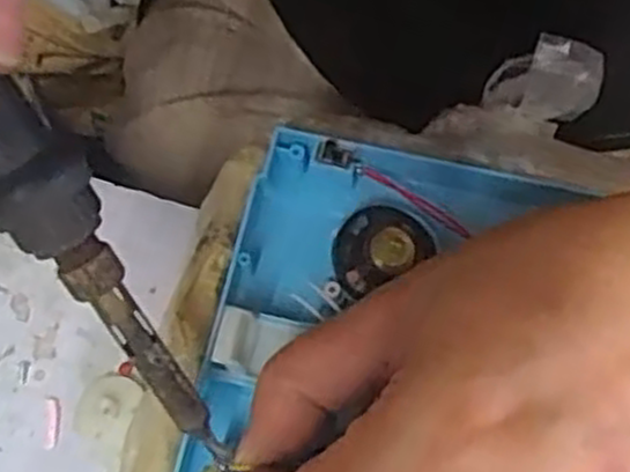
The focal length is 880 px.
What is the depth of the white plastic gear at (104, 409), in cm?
26.8
